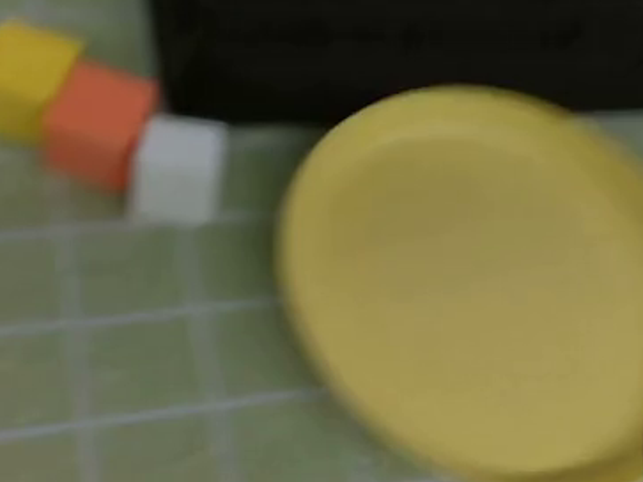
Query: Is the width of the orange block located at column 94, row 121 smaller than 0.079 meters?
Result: yes
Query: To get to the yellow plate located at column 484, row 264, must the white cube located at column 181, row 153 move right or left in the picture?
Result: right
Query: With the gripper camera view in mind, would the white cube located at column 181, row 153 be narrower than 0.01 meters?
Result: no
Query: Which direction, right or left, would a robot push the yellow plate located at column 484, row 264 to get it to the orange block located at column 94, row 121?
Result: left
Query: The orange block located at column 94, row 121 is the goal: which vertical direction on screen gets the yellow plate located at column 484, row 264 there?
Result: up
